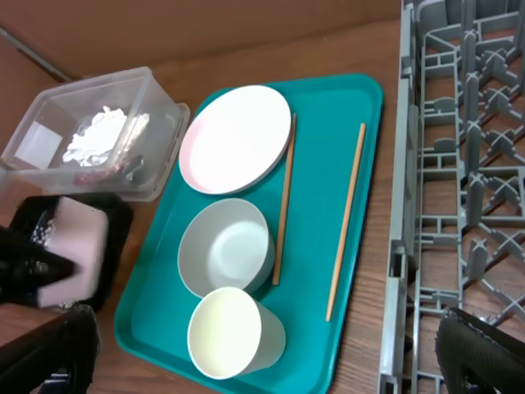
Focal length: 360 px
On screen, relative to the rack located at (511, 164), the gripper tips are lower.
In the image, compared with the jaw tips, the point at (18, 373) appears lower.
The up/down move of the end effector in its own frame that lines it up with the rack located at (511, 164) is 1.8 inches down.
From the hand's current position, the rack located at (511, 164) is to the right.
